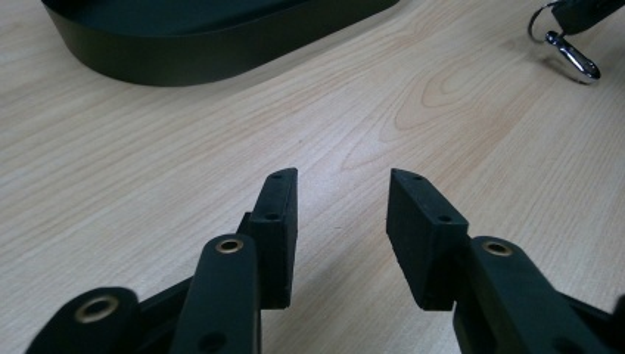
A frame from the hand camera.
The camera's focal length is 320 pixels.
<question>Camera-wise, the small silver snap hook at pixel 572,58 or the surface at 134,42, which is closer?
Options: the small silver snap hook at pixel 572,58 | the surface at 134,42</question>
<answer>the surface at 134,42</answer>
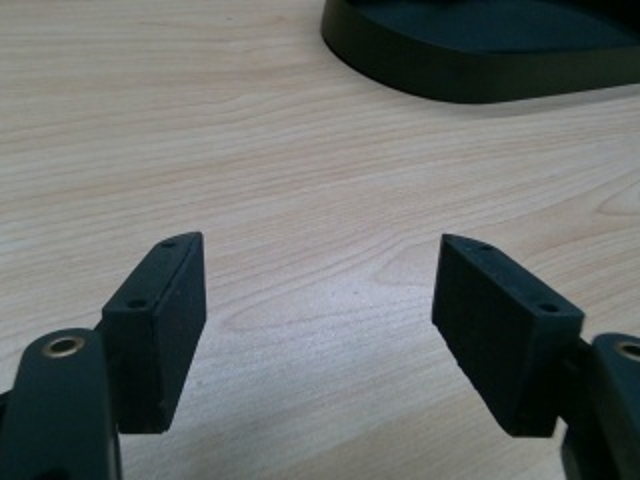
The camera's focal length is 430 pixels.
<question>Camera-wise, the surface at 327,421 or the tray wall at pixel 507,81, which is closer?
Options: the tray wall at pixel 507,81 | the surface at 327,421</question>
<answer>the surface at 327,421</answer>
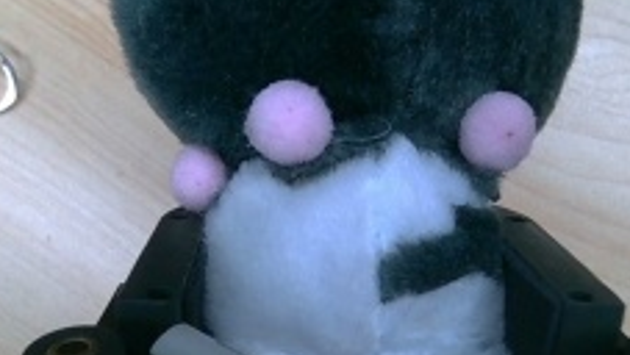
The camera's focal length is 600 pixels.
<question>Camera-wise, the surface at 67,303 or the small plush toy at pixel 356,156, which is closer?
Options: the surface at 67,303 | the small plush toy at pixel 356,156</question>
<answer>the small plush toy at pixel 356,156</answer>
